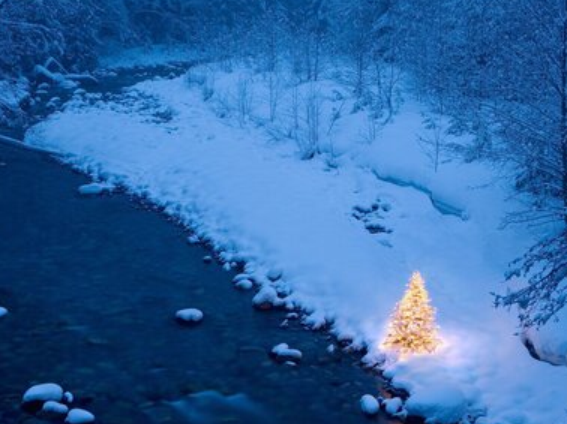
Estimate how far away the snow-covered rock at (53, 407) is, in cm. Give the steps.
Opposite edges: (42, 405), (69, 410)
Real span ~ 36.1 cm
Span in pixels = sqrt((69 - 42)**2 + (410 - 405)**2) = 27 px
Focal length ~ 620 px
Depth = focal length * real span / span in pixels = 620 * 36.1 / 27 = 829.0 cm
